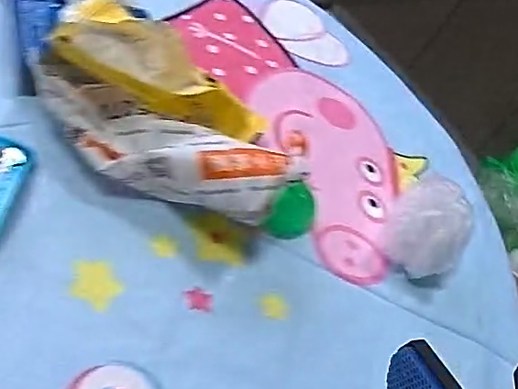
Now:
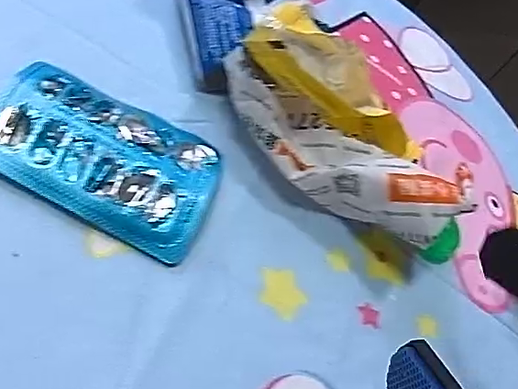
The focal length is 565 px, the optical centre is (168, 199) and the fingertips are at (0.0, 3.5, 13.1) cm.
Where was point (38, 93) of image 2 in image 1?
out of view
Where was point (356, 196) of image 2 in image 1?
[171, 179]
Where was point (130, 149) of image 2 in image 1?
out of view
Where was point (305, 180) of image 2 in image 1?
[115, 169]
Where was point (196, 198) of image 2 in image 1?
out of view
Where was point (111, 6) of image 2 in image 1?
out of view
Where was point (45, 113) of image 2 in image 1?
out of view
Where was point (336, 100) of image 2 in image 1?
[146, 85]
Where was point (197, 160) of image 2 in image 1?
[3, 162]
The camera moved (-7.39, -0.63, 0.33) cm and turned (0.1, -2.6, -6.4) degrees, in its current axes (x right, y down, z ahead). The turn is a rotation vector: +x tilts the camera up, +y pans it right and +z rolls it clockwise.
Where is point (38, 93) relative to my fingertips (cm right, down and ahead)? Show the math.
Same point in image 1: out of view, so can't triangulate
Depth by eye ~ 23.5 cm
Right of the camera ~ -5.6 cm
Down from the camera ~ -4.6 cm
From the fingertips = (right, down, depth) - fingertips = (-5.6, -4.6, 23.5) - (0.0, 3.5, 13.1) = (-5.6, -8.1, 10.4) cm
Between the fingers? no
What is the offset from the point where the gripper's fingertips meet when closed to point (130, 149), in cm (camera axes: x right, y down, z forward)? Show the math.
Same point in image 1: out of view, so can't triangulate
Depth by eye ~ 23.7 cm
Right of the camera = (x - centre x) * depth / focal length = (130 - 168) * 23.7 / 565 = -1.6 cm
Down from the camera = (y - centre y) * depth / focal length = (149 - 199) * 23.7 / 565 = -2.1 cm
From the fingertips = (right, down, depth) - fingertips = (-1.6, -2.1, 23.7) - (0.0, 3.5, 13.1) = (-1.6, -5.6, 10.6) cm
Between the fingers? no
